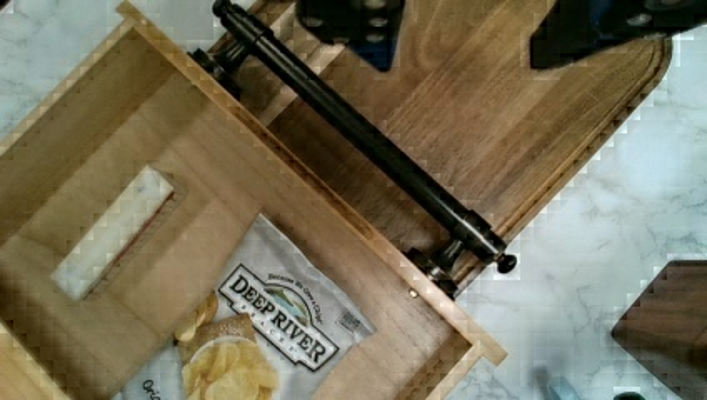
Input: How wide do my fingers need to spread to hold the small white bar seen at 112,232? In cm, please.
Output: 3.0
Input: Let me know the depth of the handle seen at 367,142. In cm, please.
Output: 38.0
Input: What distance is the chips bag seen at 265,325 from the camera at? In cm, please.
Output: 38.6
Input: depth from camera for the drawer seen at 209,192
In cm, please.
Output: 43.7
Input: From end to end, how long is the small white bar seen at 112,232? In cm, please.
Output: 11.2
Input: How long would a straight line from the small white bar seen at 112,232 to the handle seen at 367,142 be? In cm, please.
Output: 21.0
